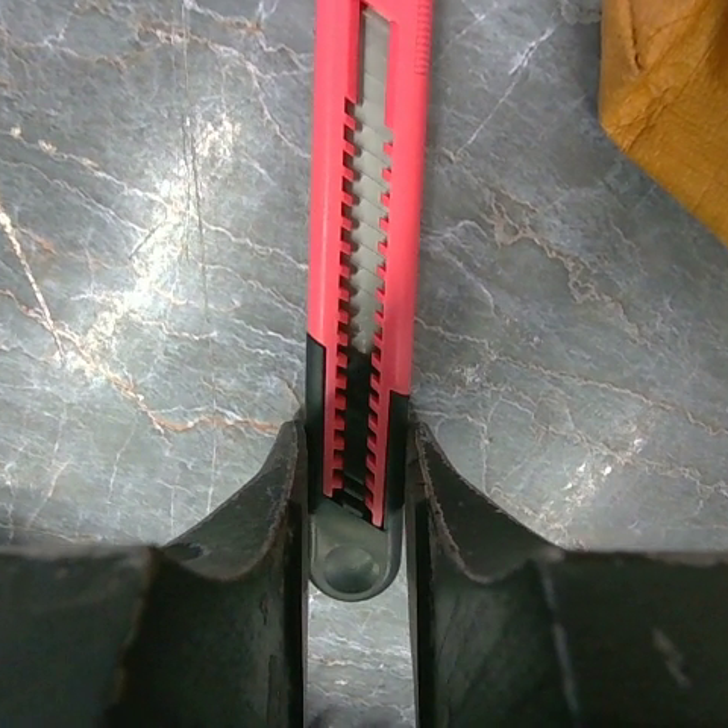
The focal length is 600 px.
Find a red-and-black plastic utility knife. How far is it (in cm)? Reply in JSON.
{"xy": [373, 41], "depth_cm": 11.6}
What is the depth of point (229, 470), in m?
0.16
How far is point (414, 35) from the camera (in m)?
0.11
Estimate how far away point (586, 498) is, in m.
0.16
